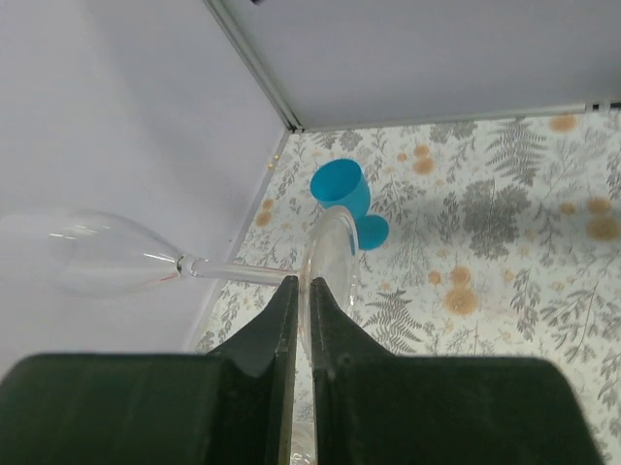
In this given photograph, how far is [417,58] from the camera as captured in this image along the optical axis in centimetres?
72.6

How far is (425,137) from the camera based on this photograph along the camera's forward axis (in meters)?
0.764

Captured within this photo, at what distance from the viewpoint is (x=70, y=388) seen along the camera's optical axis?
3.3 centimetres

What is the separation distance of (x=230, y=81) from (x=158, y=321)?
1.712 ft

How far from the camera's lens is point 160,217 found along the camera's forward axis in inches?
27.35

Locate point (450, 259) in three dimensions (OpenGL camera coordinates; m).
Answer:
(0.222, -0.035, -0.610)

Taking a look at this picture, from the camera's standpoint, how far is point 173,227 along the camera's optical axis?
72.0 centimetres

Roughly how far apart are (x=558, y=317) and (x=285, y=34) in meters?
0.707

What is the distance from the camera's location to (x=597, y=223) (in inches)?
21.31

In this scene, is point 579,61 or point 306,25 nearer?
point 579,61

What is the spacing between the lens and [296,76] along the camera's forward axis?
865 millimetres

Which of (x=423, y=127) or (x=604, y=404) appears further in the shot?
(x=423, y=127)

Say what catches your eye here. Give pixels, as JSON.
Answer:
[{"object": "clear wine glass", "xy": [102, 254]}]

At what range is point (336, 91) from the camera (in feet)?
2.846

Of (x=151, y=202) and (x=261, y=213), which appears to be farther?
(x=261, y=213)

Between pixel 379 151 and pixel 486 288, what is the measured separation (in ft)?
1.207

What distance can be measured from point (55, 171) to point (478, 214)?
65.7cm

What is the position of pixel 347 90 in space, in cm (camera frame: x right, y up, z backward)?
(7.8, 33.3, -85.4)
